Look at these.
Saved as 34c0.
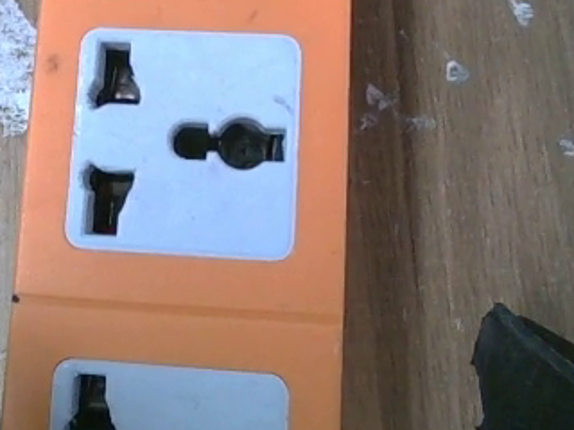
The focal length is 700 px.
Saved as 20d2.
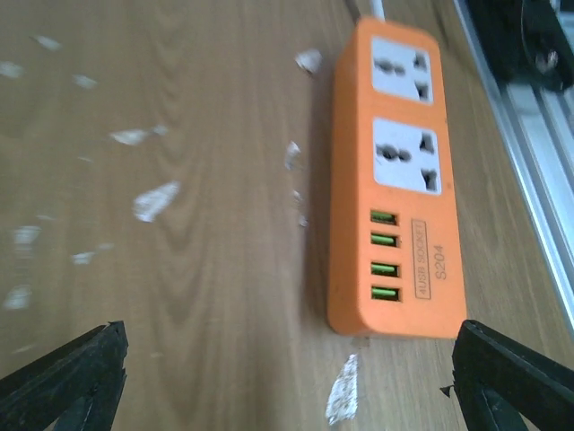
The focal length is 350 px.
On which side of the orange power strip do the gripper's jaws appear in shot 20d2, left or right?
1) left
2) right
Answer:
1
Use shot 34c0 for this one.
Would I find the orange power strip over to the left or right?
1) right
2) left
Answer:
2
